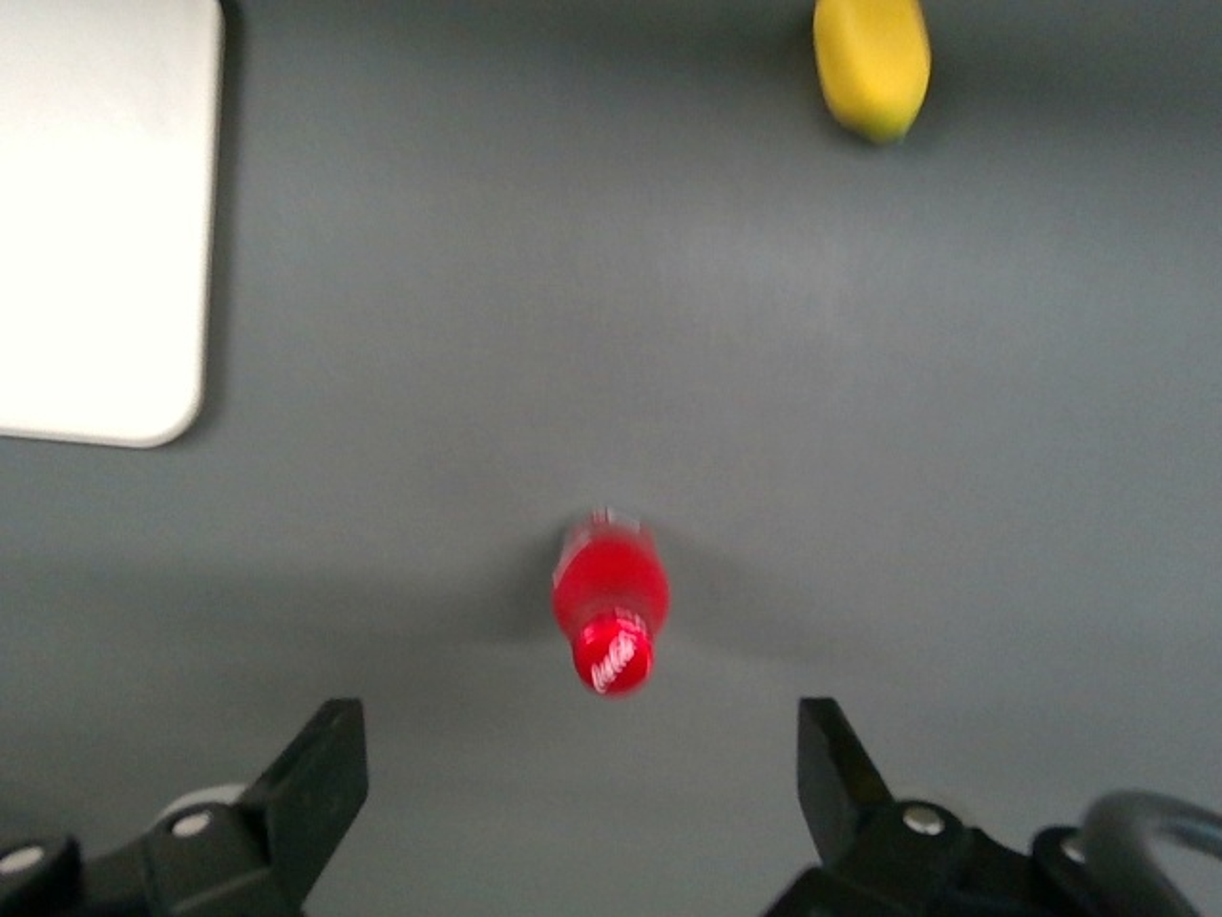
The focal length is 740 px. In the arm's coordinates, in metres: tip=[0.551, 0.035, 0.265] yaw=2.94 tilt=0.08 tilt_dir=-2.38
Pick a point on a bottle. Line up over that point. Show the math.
Bottle: at (608, 581)
Where the gripper would land: (582, 561)
Error right in the picture ≈ 0.010 m
Error up in the picture ≈ -0.005 m
Picture right, in the arm's axes = (cos(yaw), sin(yaw)) = (cos(2.94), sin(2.94)) = (-0.980, 0.200)
Picture up, in the arm's axes = (-sin(yaw), cos(yaw)) = (-0.200, -0.980)
Move = error right × picture right + error up × picture up = 0.010 × (-0.980, 0.200) + (-0.005) × (-0.200, -0.980) = (-0.009, 0.007) m
Goal = tip + move = (0.551, 0.035) + (-0.009, 0.007) = (0.542, 0.042) m
Distance to move = √((-0.009)² + 0.007²) = 0.011 m
Lined up to begin with (within 0.02 m)? 0.011 < 0.02, so yes
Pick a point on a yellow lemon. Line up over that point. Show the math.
Yellow lemon: at (871, 42)
Where the gripper would land: (582, 561)
Error right in the picture ≈ 0.152 m
Error up in the picture ≈ 0.247 m
Picture right, in the arm's axes = (cos(yaw), sin(yaw)) = (cos(2.94), sin(2.94)) = (-0.980, 0.200)
Picture up, in the arm's axes = (-sin(yaw), cos(yaw)) = (-0.200, -0.980)
Move = error right × picture right + error up × picture up = 0.152 × (-0.980, 0.200) + 0.247 × (-0.200, -0.980) = (-0.198, -0.212) m
Goal = tip + move = (0.551, 0.035) + (-0.198, -0.212) = (0.353, -0.177) m
Distance to move = √((-0.198)² + (-0.212)²) = 0.290 m
Lined up to begin with (within 0.02 m)? 0.290 ≥ 0.02, so no
